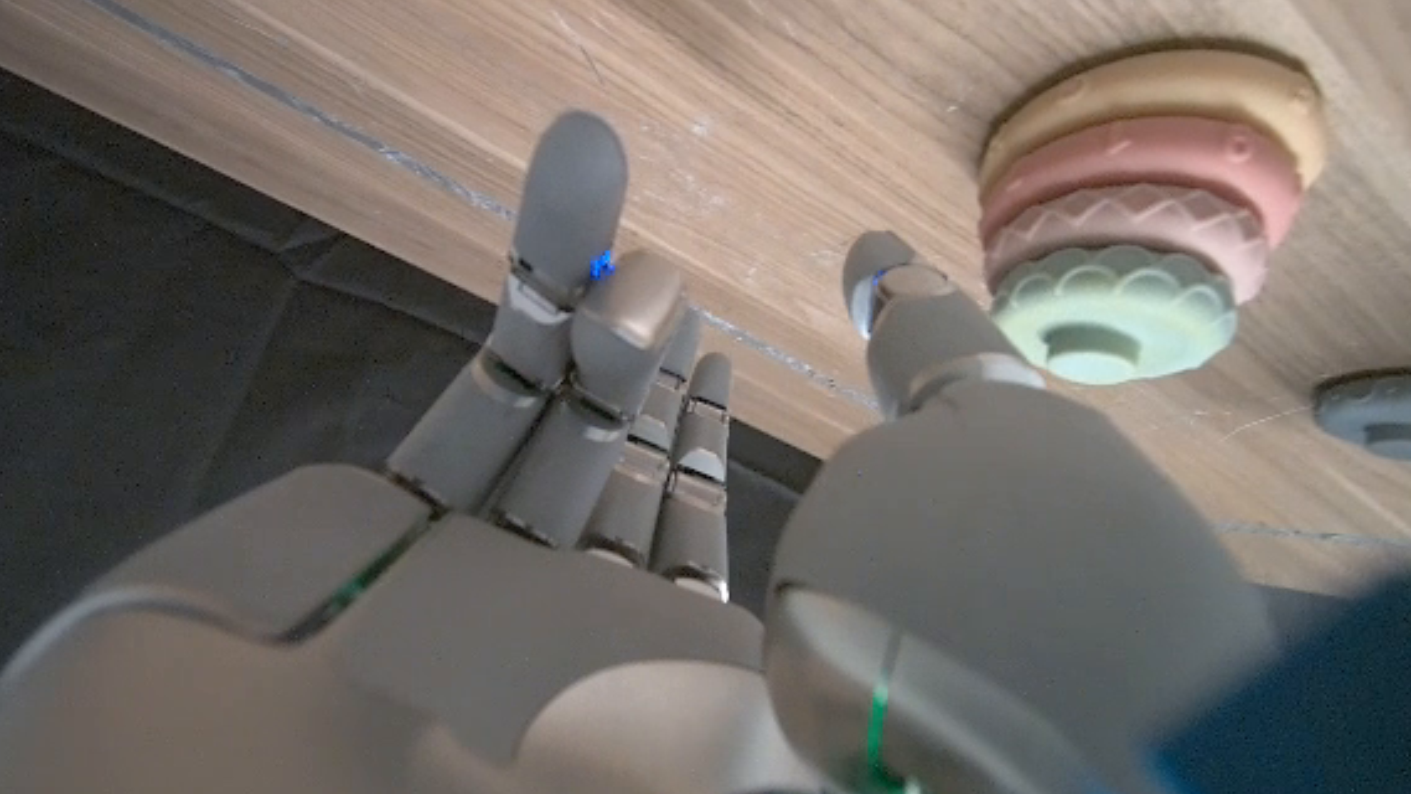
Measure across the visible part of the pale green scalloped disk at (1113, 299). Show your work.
Physical size ≈ 4.5 cm
Edge pixels: (1111, 246), (1118, 383)
Size in the image = √((1118 − 1111)² + (383 − 246)²) = 137 px
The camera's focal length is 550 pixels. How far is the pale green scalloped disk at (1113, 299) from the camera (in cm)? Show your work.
Depth = focal length × physical size ÷ size in the image = 550 × 4.5 ÷ 137 = 18.1 cm
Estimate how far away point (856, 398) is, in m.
0.53
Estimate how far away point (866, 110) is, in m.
0.22
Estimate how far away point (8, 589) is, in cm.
49.9
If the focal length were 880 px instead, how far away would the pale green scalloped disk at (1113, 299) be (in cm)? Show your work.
Depth = focal length × physical size ÷ size in the image = 880 × 4.5 ÷ 137 = 28.9 cm
